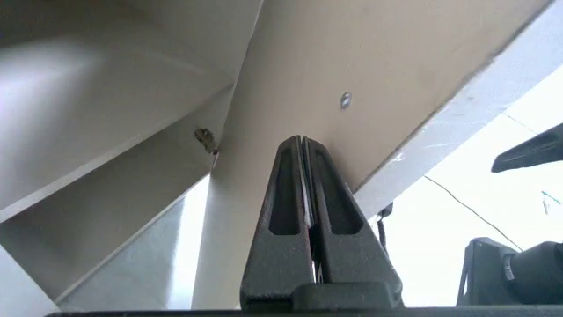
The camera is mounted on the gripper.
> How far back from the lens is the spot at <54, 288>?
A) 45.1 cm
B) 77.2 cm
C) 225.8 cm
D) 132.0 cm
A)
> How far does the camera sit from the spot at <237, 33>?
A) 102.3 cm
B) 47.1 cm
B)
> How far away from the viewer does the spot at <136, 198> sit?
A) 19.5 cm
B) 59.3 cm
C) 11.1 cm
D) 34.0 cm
B)
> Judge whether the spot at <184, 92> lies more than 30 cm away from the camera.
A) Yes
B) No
A)
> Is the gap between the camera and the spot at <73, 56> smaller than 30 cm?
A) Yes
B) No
B)
